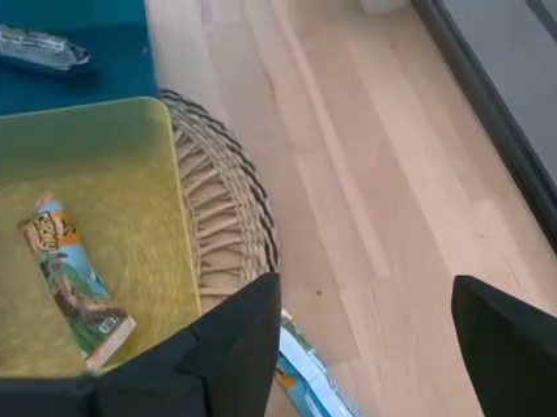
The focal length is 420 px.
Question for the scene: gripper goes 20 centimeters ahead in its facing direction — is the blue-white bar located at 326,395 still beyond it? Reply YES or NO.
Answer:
NO
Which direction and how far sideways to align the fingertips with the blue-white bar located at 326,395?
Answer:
left 11 millimeters
